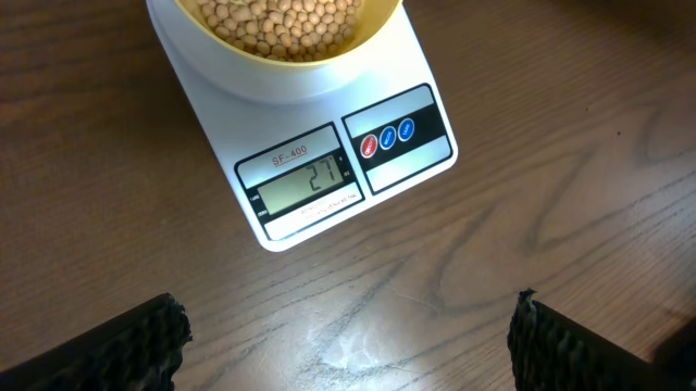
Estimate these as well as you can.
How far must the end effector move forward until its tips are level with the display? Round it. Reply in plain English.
Roughly 14 cm.

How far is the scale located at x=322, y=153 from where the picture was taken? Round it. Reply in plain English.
I'd estimate 22 cm.

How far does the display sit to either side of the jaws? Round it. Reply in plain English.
About 2 cm to the left.

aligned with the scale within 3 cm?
Yes

